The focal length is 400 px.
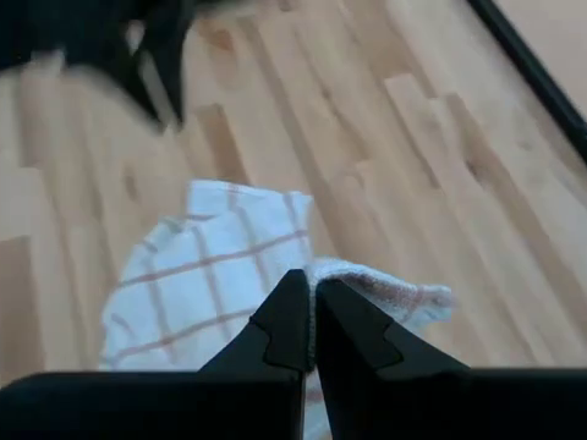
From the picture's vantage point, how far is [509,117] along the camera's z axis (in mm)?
541

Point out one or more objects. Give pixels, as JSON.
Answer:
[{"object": "towel", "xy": [369, 285]}]

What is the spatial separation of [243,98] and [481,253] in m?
0.36

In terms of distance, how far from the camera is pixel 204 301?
417mm

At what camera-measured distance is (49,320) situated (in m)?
0.41

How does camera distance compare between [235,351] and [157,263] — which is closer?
[235,351]

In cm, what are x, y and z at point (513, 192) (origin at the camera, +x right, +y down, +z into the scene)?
(26.8, -3.4, 49.6)

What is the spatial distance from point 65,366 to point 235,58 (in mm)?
445

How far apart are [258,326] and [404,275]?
403mm

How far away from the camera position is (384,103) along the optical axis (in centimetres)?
54.1

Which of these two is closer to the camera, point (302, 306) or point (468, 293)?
point (302, 306)

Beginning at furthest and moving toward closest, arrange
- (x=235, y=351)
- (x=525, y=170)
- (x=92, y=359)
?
1. (x=525, y=170)
2. (x=92, y=359)
3. (x=235, y=351)

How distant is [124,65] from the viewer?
0.25 metres

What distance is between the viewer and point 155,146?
19.70 inches

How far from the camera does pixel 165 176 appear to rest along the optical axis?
0.48 metres

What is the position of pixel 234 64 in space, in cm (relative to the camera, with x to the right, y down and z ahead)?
(-8.5, -22.2, 55.9)

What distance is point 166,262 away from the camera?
43.6cm

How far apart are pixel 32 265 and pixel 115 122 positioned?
8.16 inches
